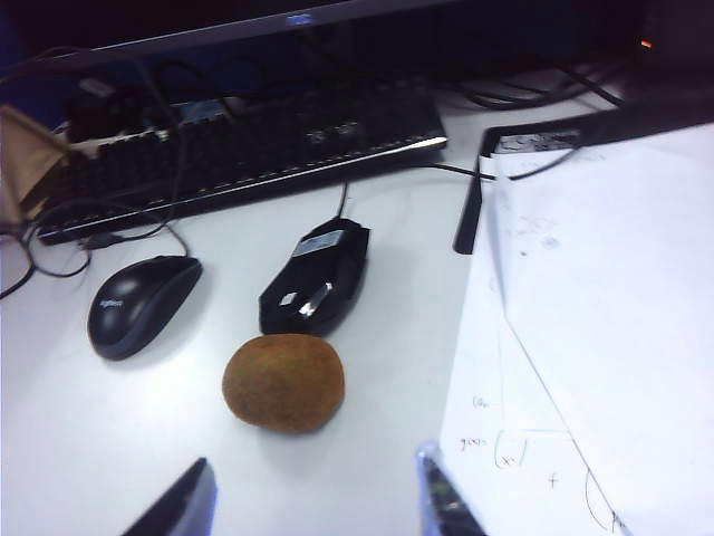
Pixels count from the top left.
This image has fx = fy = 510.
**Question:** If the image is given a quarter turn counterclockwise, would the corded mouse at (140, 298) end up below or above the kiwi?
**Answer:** below

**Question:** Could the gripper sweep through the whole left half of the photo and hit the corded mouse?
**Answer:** yes

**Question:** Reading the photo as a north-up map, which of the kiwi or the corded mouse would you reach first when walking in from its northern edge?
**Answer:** the corded mouse

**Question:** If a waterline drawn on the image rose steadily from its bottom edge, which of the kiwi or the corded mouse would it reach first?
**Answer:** the kiwi

